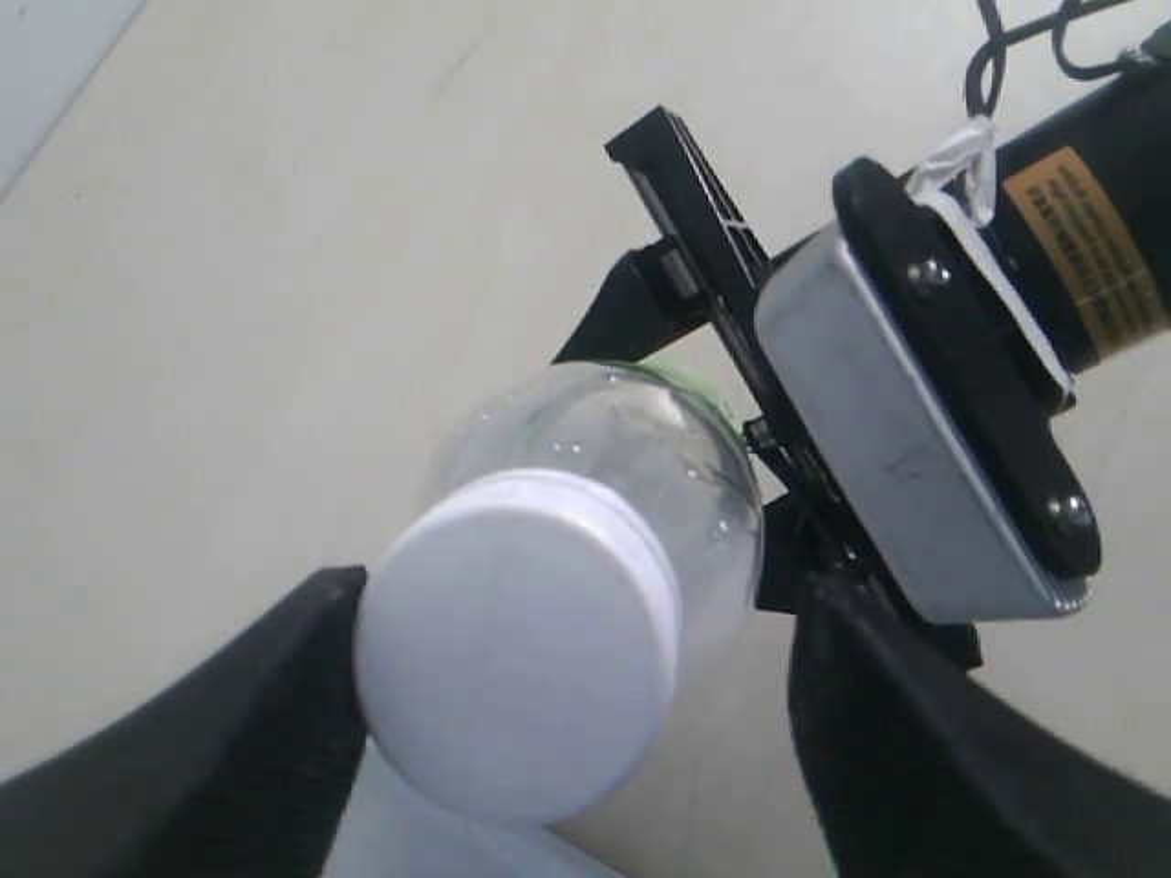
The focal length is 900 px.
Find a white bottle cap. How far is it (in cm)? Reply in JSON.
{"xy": [518, 644], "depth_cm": 10.5}
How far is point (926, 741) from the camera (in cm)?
8.1
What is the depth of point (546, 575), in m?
0.106
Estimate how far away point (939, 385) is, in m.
0.152
